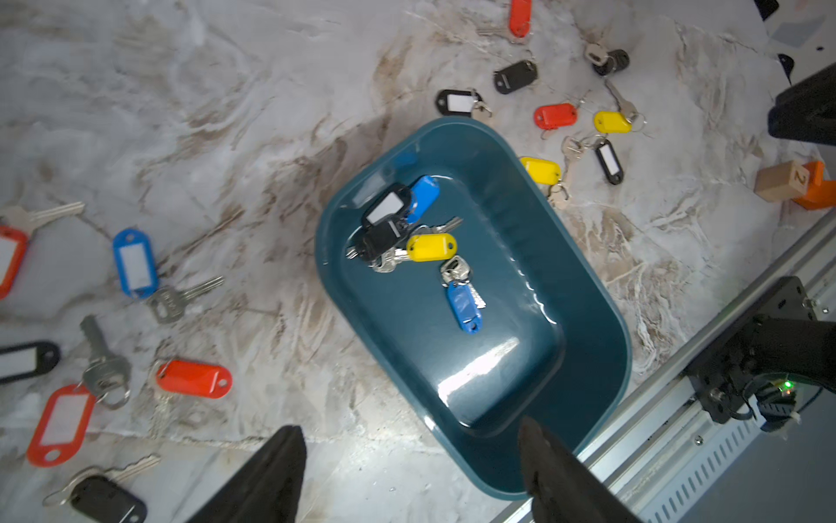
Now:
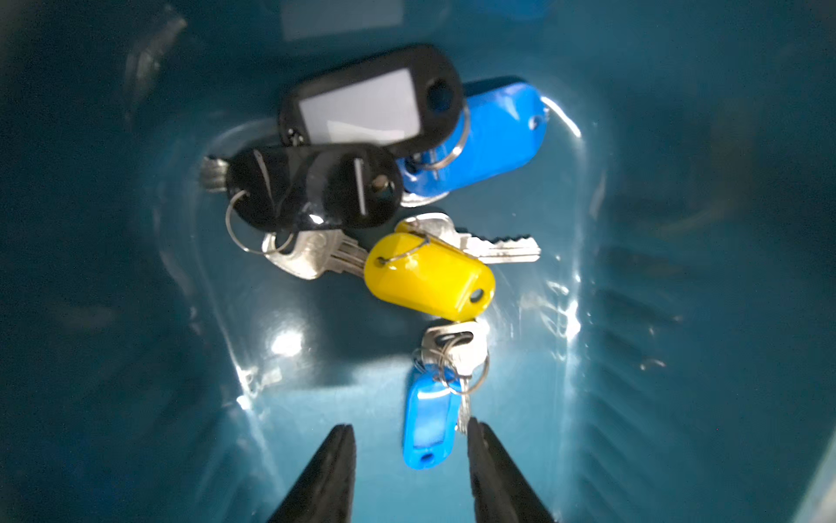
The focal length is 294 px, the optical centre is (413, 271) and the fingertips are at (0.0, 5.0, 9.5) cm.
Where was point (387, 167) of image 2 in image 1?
[398, 219]
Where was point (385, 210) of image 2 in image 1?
[403, 232]
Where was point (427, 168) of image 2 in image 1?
[409, 213]
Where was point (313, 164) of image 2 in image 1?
[377, 230]
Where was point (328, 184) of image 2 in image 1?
[384, 232]
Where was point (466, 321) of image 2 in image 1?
[453, 257]
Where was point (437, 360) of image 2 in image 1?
[450, 278]
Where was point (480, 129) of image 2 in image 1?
[419, 195]
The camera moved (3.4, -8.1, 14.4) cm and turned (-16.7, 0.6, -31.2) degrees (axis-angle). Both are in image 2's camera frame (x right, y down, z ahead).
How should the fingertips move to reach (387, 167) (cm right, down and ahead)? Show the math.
Match in image 1: (398, 219)
Lens distortion: small
Corrected for the turn = (398, 219) rotated by (16.7, -0.6, 31.2) degrees = (450, 126)
Shift in x = 450 - 387 = 63 px
Pixels from centre = 450 - 413 = 37 px
Depth = (focal length * move right - pixels from centre * move ahead) / shift = (294 * 3.4 - 37 * 14.4) / 63 = (999.6 - 532.8) / 63 = 466.8 / 63 = 7.4 cm
Right of the camera = (x - centre x) * depth / focal length = (387 - 413) * 7.4 / 294 = -0.7 cm
Down from the camera = (y - centre y) * depth / focal length = (167 - 271) * 7.4 / 294 = -2.6 cm
From the fingertips = (right, down, depth) - fingertips = (-0.7, -2.6, 7.4) - (0.0, 5.0, 9.5) = (-0.7, -7.6, -2.1) cm
Between the fingers? no
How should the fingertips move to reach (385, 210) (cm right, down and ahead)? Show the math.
Match in image 1: (403, 232)
Lens distortion: small
Corrected for the turn = (403, 232) rotated by (16.7, -0.6, 31.2) degrees = (447, 143)
Shift in y = 143 - 210 = -67 px
Pixels from centre = 143 - 271 = -128 px
Depth = (focal length * move down - pixels from centre * move ahead) / shift = (294 * (-8.1) - (-128) * 14.4) / (-67) = (-2381.4 - (-1843.2)) / (-67) = -538.2 / (-67) = 8.0 cm
Right of the camera = (x - centre x) * depth / focal length = (385 - 413) * 8.0 / 294 = -0.8 cm
Down from the camera = (y - centre y) * depth / focal length = (210 - 271) * 8.0 / 294 = -1.7 cm
From the fingertips = (right, down, depth) - fingertips = (-0.8, -1.7, 8.0) - (0.0, 5.0, 9.5) = (-0.8, -6.7, -1.5) cm
Between the fingers? no
